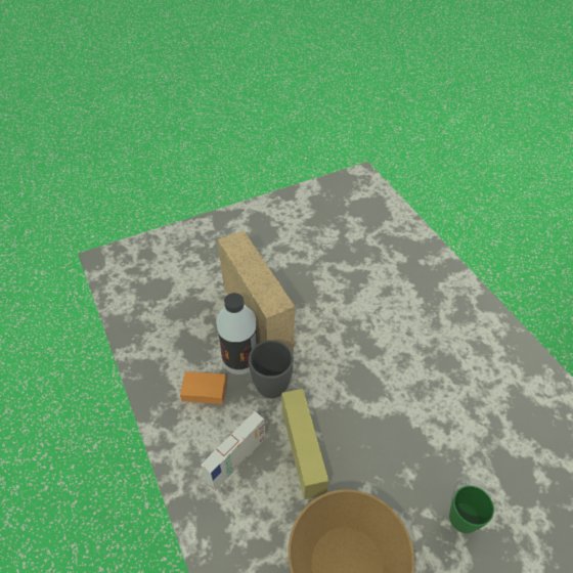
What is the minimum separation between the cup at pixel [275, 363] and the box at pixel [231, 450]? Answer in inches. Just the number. 2.0
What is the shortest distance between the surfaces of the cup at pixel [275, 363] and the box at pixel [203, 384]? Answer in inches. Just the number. 1.8
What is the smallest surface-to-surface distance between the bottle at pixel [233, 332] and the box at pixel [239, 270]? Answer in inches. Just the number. 0.3
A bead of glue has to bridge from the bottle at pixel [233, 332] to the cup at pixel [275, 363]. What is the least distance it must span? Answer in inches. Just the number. 0.4
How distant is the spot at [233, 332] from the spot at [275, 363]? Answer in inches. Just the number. 4.6
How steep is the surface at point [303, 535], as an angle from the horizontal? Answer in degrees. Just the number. 62
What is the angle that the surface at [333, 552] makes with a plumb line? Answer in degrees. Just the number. 90
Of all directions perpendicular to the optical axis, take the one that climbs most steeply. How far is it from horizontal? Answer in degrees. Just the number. 40
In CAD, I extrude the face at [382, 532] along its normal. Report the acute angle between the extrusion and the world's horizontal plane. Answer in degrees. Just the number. 31
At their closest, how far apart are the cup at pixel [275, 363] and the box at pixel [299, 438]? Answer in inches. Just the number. 0.5
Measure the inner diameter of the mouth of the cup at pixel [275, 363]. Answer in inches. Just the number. 2.5
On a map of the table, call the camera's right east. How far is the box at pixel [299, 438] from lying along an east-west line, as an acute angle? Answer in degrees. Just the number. 77
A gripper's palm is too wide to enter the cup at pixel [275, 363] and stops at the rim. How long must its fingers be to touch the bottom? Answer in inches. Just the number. 3.1
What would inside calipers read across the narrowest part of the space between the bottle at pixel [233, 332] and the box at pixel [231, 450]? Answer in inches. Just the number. 4.3
